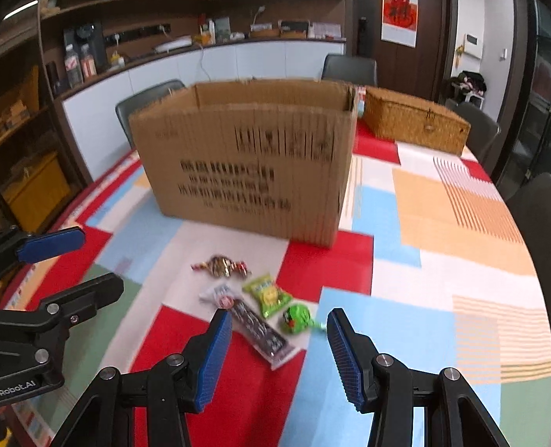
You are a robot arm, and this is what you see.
Question: So how far away from us is pixel 135,270 in this picture? Roughly is fine.
Answer: 244mm

Question: Pixel 460,131 is how far from the camera? Roughly is fine.
Answer: 408mm

Question: Give me the range from the camera to pixel 248,259. Roughly is fine.
Answer: 250mm

Question: Pixel 344,294 and pixel 213,63: how much farther off is the second one? Roughly is fine.
Answer: 1206mm

Question: Which one is more distant from the lens: pixel 237,324 or pixel 393,230?
Answer: Pixel 393,230

